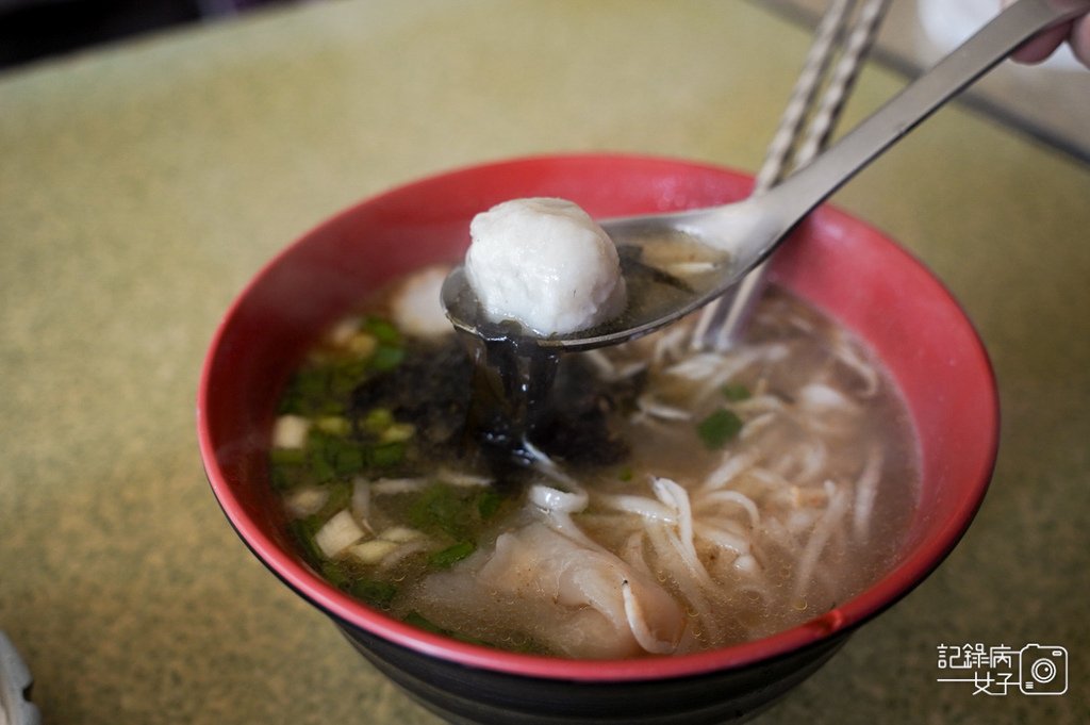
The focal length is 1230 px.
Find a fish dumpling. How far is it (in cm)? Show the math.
Pixel: (555, 596)
Edges: (428, 577), (683, 619)
Size in the image = √((683 − 428)² + (619 − 577)²) = 258 px
Actual size ≈ 6.5 cm
Depth = focal length × actual size ÷ size in the image = 1230 × 6.5 ÷ 258 = 31.0 cm
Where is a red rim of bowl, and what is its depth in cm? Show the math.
Pixel: (622, 666)
Edges: (229, 513), (987, 487)
Size in the image = √((987 − 229)² + (513 − 487)²) = 758 px
Actual size ≈ 16.5 cm
Depth = focal length × actual size ÷ size in the image = 1230 × 16.5 ÷ 758 = 26.8 cm
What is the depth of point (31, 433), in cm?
41.1
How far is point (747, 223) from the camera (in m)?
0.361
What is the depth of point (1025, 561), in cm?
37.0
